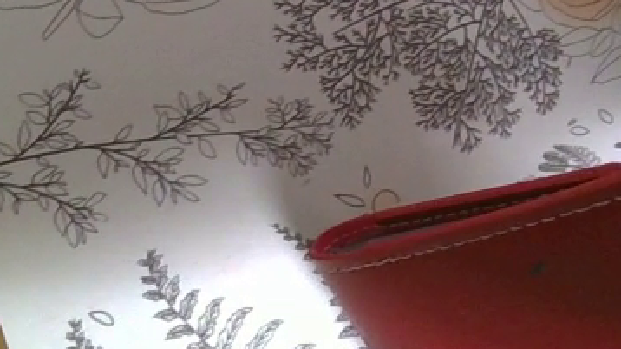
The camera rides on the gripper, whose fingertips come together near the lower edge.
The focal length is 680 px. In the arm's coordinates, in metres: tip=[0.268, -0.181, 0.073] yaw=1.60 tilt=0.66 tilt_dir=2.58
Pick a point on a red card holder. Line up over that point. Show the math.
Red card holder: pixel (521, 308)
Where the gripper would land: (232, 270)
Gap right in the image ≈ 0.041 m
Gap up in the image ≈ -0.003 m
Image right, in the arm's axes = (cos(yaw), sin(yaw)) = (cos(1.60), sin(1.60)) = (-0.029, 1.000)
Image up, in the arm's axes = (-sin(yaw), cos(yaw)) = (-1.000, -0.029)
Move = gap right * image right + gap up * image up = 0.041 * (-0.029, 1.000) + (-0.003) * (-1.000, -0.029) = (0.002, 0.041) m
New position = tip + move = (0.268, -0.181) + (0.002, 0.041) = (0.270, -0.140) m
Length of the move = sqrt(0.002^2 + 0.041^2) = 0.041 m
Already lined up (within 0.02 m)? 0.041 >= 0.02, so no
